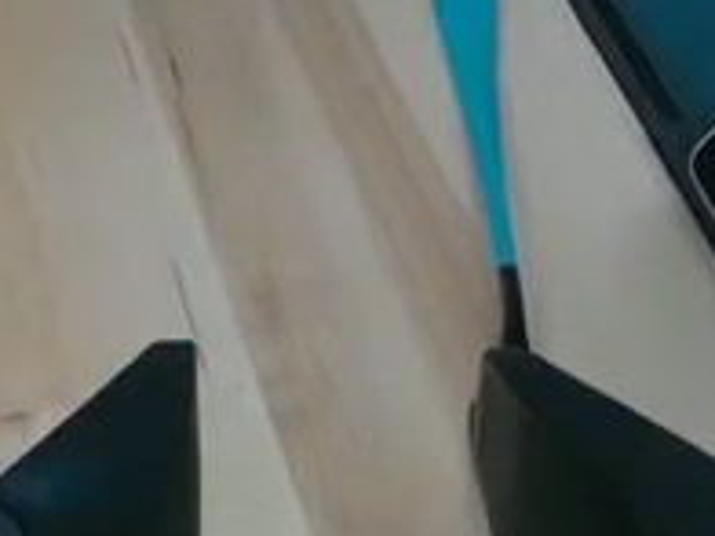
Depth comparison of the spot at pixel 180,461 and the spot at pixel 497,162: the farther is the spot at pixel 497,162.
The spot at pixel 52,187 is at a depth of 31.0cm.
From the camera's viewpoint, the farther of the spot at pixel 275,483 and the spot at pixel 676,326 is the spot at pixel 676,326.
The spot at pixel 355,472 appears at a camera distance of 29.1cm.
